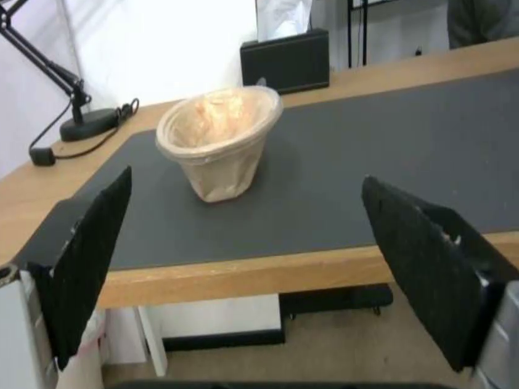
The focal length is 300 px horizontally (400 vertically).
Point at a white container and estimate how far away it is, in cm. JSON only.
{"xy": [214, 132], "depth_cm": 43.6}
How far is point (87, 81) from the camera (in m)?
0.90
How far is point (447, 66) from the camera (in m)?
0.64
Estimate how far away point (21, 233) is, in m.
0.39
